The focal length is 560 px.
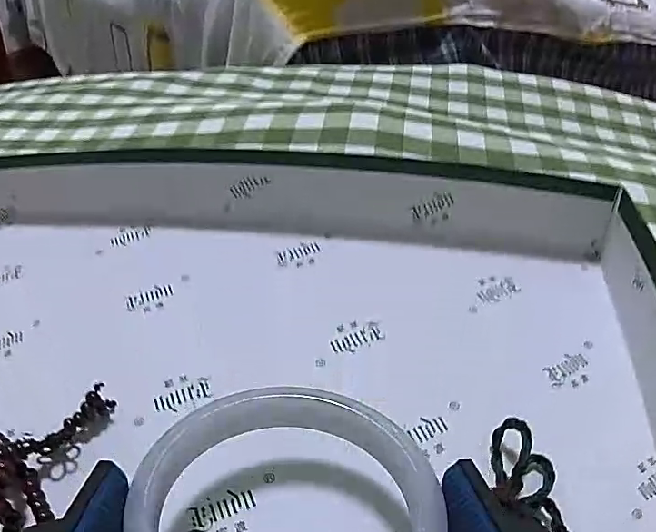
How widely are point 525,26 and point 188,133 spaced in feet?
1.713

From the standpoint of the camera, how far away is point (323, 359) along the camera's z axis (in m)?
0.179

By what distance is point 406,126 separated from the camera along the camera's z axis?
0.966ft

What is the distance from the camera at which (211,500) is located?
0.453 ft

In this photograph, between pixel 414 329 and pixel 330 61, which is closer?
pixel 414 329

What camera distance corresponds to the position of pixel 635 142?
37.6 cm

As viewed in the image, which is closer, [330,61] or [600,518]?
[600,518]

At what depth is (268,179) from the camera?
222mm

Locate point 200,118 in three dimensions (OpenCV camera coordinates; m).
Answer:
(-0.074, -0.089, 0.320)

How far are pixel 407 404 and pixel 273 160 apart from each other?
109mm

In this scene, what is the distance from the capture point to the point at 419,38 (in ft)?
1.847

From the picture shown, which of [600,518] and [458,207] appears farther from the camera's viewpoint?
[458,207]

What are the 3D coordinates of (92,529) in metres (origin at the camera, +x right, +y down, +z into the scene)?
(-0.043, 0.047, 0.087)

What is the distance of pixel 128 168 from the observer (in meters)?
0.223

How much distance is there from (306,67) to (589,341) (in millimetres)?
328

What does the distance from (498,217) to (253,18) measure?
0.343 metres

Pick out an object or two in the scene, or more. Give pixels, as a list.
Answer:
- pale translucent bangle (283, 524)
- dark knotted cord (521, 470)

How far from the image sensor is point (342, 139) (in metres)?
0.286
